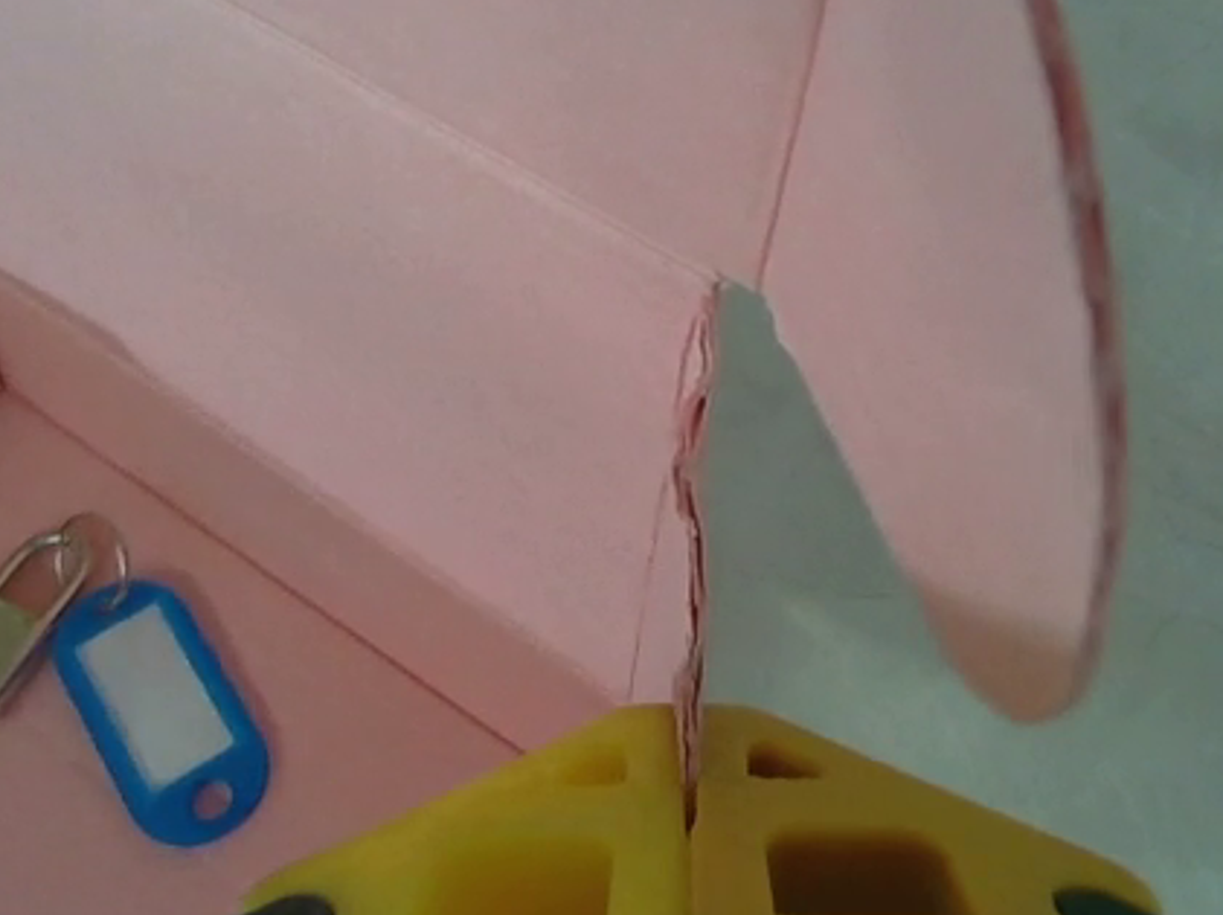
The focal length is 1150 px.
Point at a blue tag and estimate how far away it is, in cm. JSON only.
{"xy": [172, 727], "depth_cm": 19.0}
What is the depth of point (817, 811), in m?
0.07
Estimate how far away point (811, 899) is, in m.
0.07
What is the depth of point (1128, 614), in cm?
19.7
